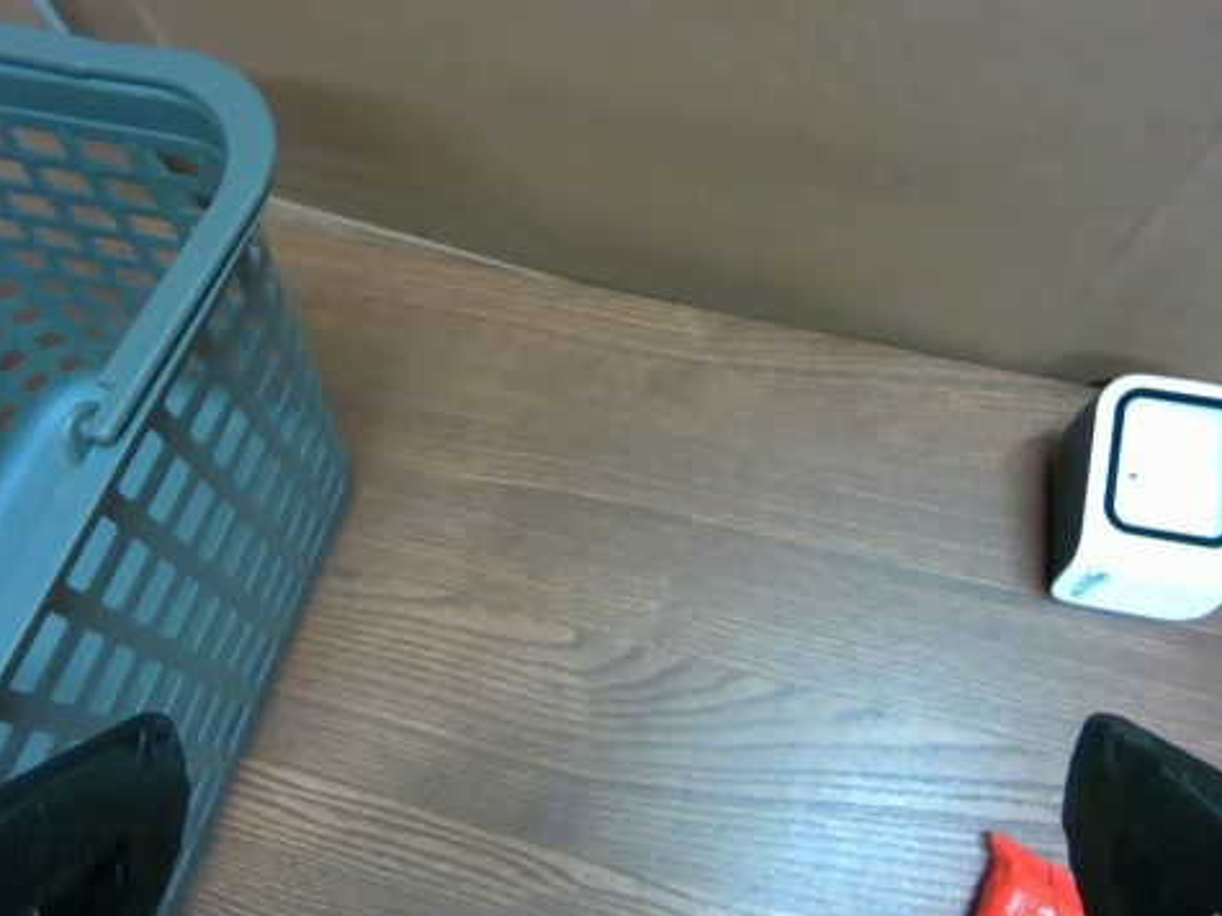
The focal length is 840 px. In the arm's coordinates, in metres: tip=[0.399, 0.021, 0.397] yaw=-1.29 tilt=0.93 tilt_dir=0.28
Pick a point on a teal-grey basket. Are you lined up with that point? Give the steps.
Teal-grey basket: pixel (70, 451)
Going straight down, the gripper lands at: (614, 868)
Error right in the picture: about -0.181 m
Error up in the picture: about 0.117 m
Picture right, in the arm's axes = (cos(yaw), sin(yaw)) = (cos(-1.29), sin(-1.29)) = (0.277, -0.961)
Picture up, in the arm's axes = (-sin(yaw), cos(yaw)) = (0.961, 0.277)
Move = error right * picture right + error up * picture up = -0.181 * (0.277, -0.961) + 0.117 * (0.961, 0.277) = (0.062, 0.206) m
Target = tip + move = (0.399, 0.021) + (0.062, 0.206) = (0.461, 0.227) m
Length of the move = sqrt(0.062^2 + 0.206^2) = 0.215 m
Lined up (within 0.02 m)? 0.215 >= 0.02, so no
